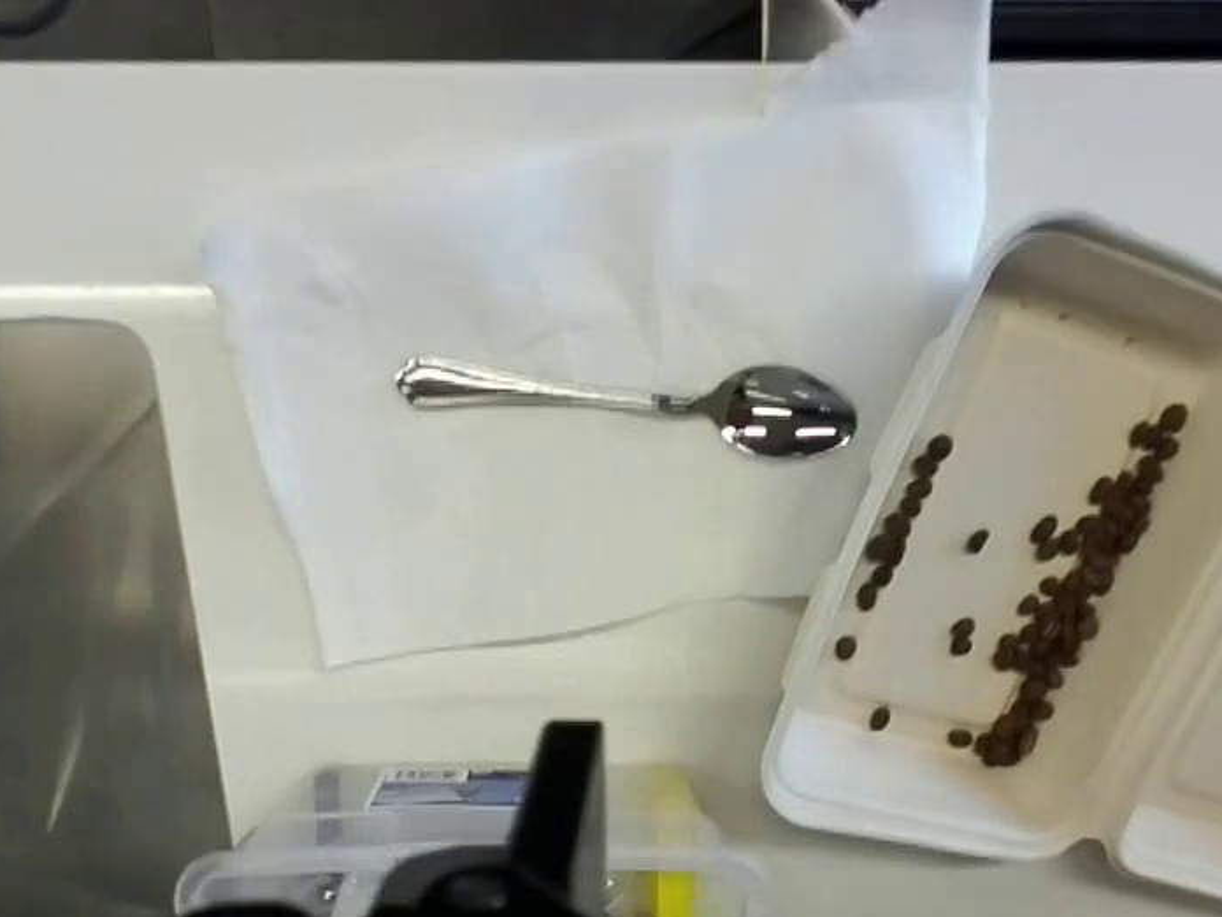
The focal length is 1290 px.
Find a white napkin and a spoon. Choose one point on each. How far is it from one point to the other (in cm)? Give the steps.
White napkin: pixel (650, 260), depth ~ 46.9 cm
Spoon: pixel (783, 415), depth ~ 48.4 cm
Gap across the image ~ 7.3 cm
Depth gap = 48.4 - 46.9 = 1.5 cm
Distance = sqrt(gap across the image**2 + depth gap**2) = sqrt(7.3**2 + 1.5**2) = 7.5 cm
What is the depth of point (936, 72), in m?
0.45
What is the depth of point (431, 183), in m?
0.45
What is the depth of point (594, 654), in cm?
52.7
